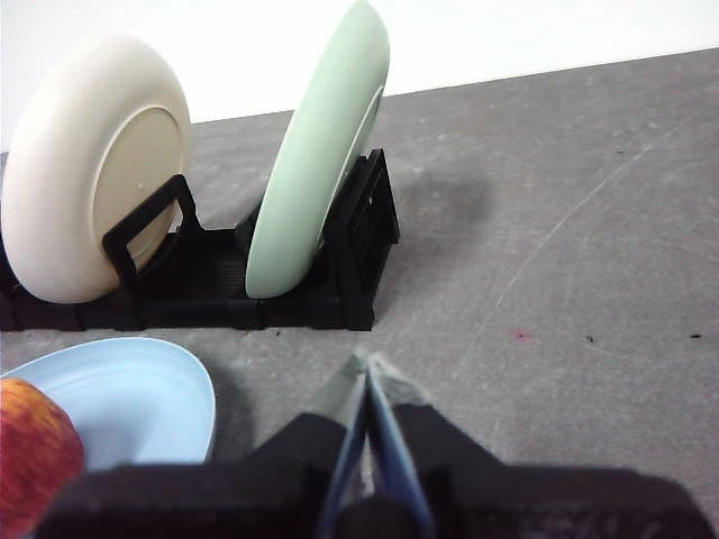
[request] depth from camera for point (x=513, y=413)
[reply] 25 cm
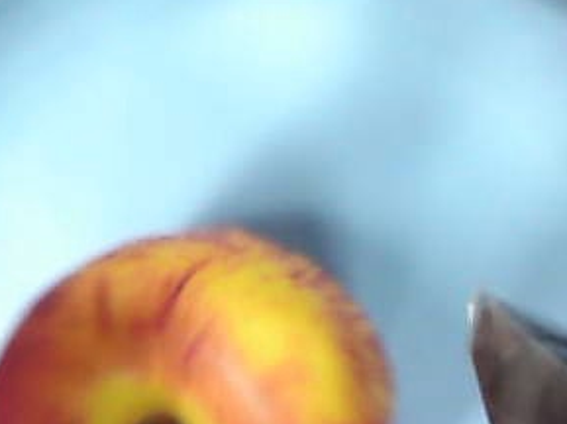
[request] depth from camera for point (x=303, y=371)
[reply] 13 cm
